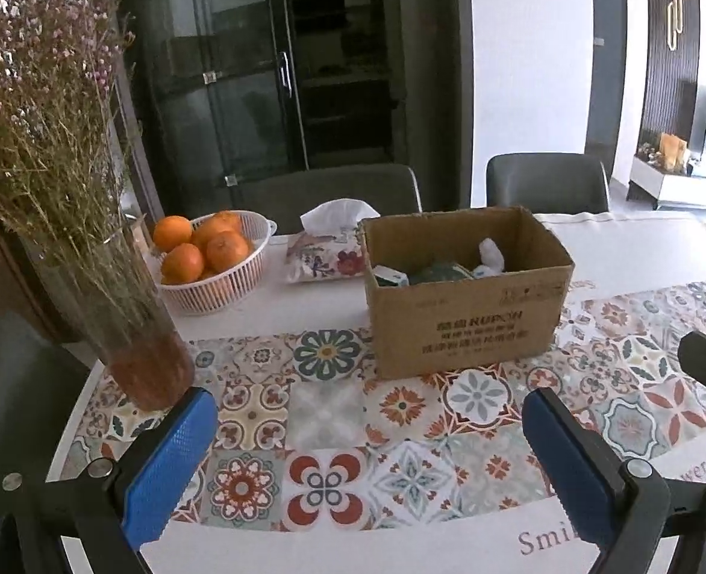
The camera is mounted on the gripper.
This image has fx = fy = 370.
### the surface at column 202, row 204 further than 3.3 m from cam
No

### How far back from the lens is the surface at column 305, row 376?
0.48 m

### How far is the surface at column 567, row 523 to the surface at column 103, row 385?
0.66 m

